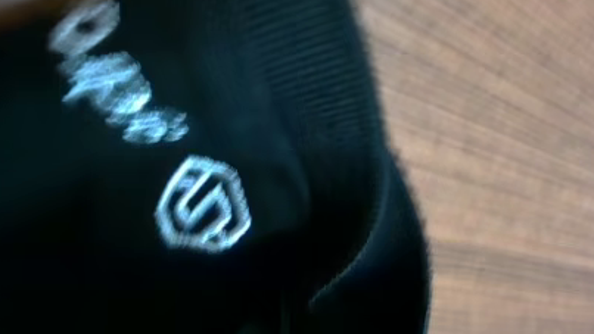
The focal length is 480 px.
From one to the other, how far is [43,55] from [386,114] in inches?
2.82

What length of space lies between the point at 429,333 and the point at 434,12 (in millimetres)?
93

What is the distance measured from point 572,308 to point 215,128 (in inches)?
6.65

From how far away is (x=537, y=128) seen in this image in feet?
0.47

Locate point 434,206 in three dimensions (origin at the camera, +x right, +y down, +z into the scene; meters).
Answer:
(0.037, 0.011, 0.129)

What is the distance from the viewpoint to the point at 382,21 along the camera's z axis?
4.05 inches

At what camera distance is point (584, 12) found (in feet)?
0.45

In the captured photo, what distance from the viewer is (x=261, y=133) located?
9.3cm

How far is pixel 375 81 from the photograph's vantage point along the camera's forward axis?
0.347ft

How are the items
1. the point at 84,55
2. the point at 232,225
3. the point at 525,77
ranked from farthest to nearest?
the point at 525,77, the point at 232,225, the point at 84,55

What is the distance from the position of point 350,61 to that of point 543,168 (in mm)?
90

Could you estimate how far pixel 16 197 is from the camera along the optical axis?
0.254 feet

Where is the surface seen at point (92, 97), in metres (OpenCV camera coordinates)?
(-0.033, -0.011, 0.077)

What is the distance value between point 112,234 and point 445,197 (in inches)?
3.37

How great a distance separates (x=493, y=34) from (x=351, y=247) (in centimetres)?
6.6

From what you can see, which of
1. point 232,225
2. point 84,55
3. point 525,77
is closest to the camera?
point 84,55

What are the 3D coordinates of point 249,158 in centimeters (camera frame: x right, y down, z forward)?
(-0.9, -0.2, 9.4)

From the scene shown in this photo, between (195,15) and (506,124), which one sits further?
(506,124)

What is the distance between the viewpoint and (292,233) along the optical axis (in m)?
0.10

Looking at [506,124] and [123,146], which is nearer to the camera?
[123,146]

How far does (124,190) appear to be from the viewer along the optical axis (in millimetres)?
86

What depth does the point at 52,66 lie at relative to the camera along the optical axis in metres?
0.07

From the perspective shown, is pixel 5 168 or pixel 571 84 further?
pixel 571 84
